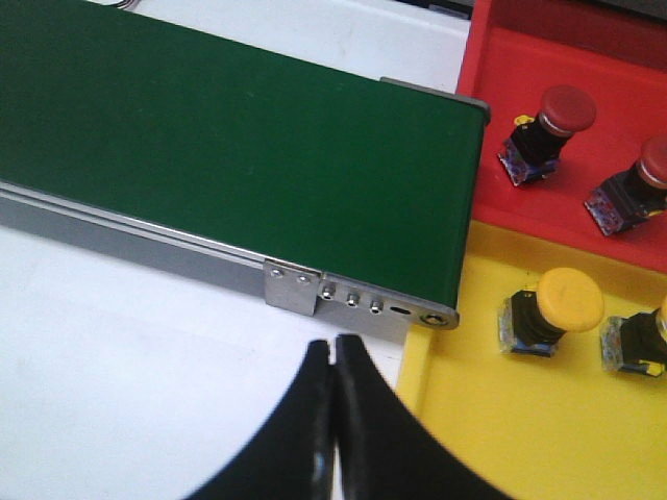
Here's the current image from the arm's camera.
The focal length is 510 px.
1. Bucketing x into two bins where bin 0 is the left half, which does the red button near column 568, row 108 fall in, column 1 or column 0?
Column 1
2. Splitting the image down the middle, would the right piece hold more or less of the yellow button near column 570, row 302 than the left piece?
More
